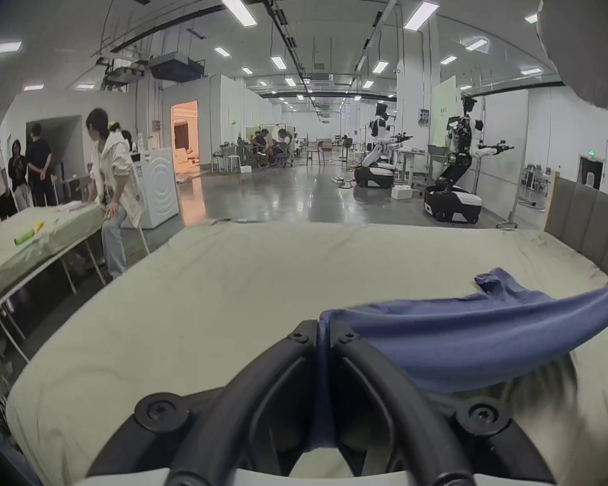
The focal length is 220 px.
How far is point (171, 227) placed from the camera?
2229 mm

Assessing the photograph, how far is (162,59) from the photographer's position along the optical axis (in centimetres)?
380.9

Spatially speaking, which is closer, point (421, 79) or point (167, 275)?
point (167, 275)

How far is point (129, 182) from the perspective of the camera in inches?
48.16

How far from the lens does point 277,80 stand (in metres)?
6.61

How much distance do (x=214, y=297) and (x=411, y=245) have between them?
26.39 inches

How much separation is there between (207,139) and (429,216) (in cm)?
667.9

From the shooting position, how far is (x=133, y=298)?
1.595 ft

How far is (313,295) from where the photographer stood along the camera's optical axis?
52.7 cm

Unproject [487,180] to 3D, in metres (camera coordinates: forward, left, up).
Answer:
(2.473, -2.709, 0.893)

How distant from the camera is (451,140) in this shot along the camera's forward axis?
2.21 m

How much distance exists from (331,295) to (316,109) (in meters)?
7.81

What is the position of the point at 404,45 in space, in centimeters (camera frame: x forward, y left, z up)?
(402.2, -261.8, 534.3)

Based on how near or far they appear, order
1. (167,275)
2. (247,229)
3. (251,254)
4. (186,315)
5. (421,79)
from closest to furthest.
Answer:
1. (186,315)
2. (167,275)
3. (251,254)
4. (247,229)
5. (421,79)

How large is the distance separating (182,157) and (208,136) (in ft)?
4.24

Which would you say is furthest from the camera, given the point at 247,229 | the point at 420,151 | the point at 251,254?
the point at 420,151

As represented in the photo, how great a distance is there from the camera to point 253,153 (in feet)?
20.67

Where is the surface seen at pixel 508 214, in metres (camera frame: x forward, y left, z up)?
(2.059, -2.629, 0.324)

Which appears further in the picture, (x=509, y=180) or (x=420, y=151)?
(x=420, y=151)

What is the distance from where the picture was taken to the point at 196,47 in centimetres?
513.4

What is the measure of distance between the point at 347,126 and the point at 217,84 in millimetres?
4600

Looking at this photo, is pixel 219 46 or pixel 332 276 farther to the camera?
pixel 219 46

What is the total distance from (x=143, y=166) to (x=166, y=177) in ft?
1.38
